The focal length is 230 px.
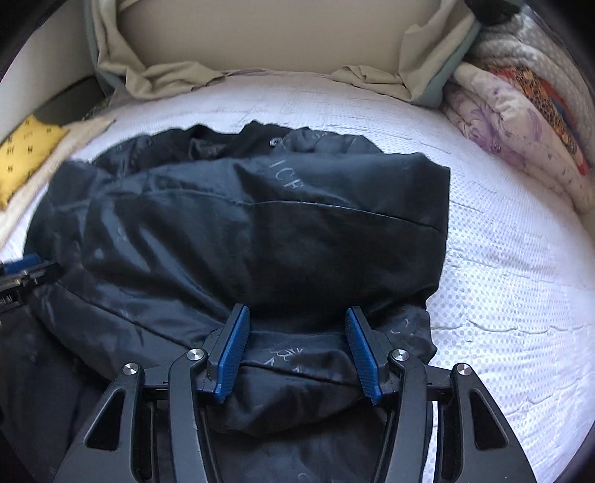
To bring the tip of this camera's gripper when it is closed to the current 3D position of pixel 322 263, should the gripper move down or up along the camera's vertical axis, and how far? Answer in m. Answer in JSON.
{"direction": "up", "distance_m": 0.032}

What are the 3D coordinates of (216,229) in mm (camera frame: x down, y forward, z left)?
(-14, 117, 41)

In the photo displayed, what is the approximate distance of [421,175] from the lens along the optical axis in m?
0.117

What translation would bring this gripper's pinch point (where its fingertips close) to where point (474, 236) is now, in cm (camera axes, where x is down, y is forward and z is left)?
(-5.6, 5.7, -18.9)

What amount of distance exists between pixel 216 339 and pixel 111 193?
156 mm

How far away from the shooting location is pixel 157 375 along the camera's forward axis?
6.3cm

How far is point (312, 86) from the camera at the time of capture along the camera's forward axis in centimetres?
49.3

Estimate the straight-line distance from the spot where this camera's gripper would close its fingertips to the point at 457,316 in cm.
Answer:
12.6

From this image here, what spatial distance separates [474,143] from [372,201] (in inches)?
18.67

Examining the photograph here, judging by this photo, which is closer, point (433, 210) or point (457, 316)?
point (433, 210)

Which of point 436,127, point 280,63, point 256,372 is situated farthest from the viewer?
point 280,63

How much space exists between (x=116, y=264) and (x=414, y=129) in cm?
47.0

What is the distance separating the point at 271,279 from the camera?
0.112 meters

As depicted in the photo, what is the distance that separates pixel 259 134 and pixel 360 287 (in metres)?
0.234

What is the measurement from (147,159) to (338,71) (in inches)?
25.74

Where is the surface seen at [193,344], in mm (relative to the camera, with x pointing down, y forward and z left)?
(45, 101, 50)

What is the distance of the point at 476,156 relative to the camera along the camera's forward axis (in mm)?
304

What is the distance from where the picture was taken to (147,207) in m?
0.124

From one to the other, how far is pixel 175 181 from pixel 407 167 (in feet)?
0.482

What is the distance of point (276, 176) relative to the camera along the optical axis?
0.411ft

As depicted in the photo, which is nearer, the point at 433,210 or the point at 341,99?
the point at 433,210

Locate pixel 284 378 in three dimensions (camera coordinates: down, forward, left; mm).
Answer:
(53, 87, 4)

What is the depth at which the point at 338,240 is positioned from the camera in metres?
0.111

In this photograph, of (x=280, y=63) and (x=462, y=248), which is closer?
(x=462, y=248)

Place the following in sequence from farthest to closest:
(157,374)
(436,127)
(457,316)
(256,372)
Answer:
(436,127)
(457,316)
(256,372)
(157,374)

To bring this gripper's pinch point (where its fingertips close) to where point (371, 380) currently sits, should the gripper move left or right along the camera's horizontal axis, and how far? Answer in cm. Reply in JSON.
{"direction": "right", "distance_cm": 2.6}

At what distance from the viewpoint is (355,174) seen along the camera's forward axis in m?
0.119
